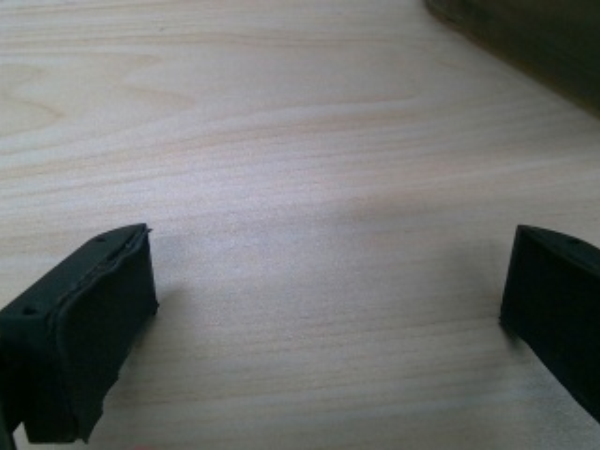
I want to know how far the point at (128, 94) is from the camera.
14.8 cm
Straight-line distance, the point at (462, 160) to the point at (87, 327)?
12.2 cm
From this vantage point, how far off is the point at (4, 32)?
16.0 cm
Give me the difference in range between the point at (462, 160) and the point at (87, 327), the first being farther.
7.0 cm
